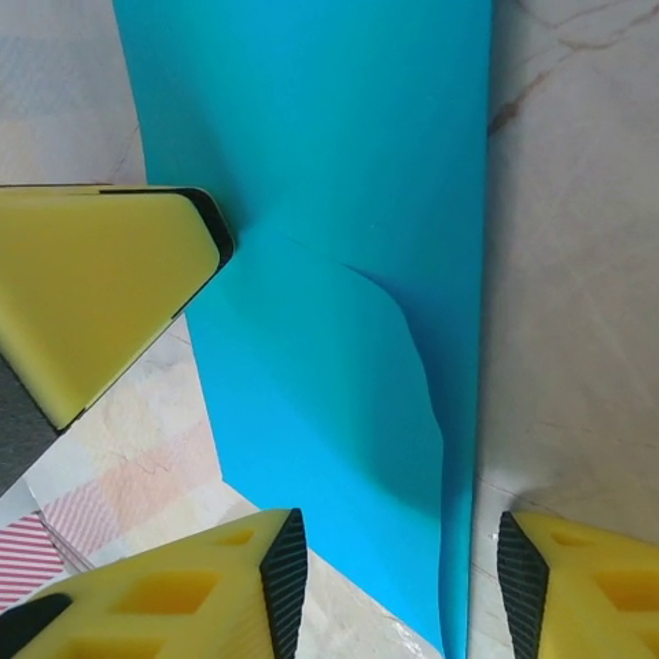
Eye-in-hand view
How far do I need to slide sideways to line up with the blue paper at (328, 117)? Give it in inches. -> left by 0.5 inches
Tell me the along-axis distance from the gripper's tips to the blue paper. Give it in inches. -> about 0.8 inches
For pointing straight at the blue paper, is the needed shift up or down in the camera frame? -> up
